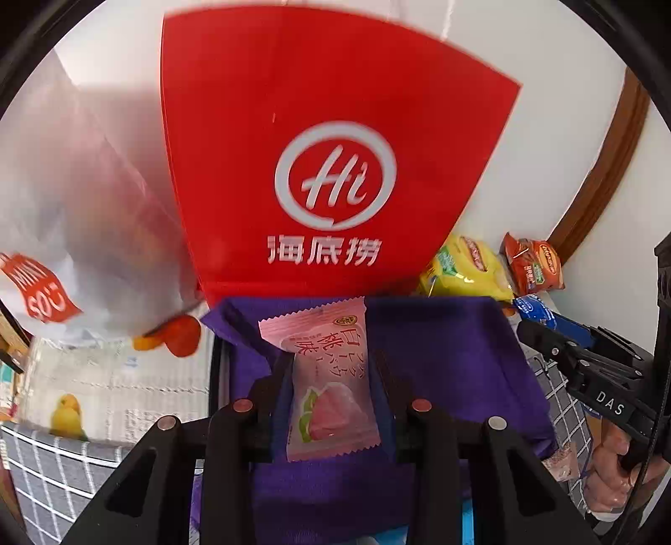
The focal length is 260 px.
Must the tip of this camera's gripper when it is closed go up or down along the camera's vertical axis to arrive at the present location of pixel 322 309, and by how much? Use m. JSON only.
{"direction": "up", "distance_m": 0.026}

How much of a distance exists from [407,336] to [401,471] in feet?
0.466

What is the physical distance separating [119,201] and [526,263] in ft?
1.873

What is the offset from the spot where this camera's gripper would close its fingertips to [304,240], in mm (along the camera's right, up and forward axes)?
(-21, 75, 71)

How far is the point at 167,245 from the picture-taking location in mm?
202

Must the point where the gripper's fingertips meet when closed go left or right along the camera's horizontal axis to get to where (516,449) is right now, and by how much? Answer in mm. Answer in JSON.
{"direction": "right", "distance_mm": 54}

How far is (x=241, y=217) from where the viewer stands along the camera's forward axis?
174 mm

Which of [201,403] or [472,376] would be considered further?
[472,376]

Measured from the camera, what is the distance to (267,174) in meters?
0.152

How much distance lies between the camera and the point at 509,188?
1.056 feet

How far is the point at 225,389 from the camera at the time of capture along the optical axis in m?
0.195

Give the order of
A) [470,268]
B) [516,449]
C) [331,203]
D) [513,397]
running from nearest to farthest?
[516,449], [331,203], [513,397], [470,268]

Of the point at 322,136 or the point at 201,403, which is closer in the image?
the point at 322,136

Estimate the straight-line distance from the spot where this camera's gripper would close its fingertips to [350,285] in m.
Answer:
0.127

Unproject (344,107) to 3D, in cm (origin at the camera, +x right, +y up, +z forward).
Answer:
(0.8, 10.7, 12.3)

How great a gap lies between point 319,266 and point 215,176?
11.7cm

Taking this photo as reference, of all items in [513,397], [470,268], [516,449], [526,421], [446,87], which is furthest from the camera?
[470,268]

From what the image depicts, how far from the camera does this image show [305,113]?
0.403 ft

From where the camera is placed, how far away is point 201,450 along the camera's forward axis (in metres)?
0.062

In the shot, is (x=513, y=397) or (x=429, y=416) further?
(x=513, y=397)

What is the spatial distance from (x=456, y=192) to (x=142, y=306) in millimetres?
290

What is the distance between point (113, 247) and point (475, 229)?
0.481 metres

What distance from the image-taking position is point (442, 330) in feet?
0.921

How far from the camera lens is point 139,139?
6.48 inches

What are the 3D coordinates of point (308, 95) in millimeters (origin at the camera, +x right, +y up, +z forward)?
(-12, 110, 114)

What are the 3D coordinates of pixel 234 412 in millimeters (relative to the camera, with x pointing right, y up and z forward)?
(-31, -39, 72)

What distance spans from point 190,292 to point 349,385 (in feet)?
0.699
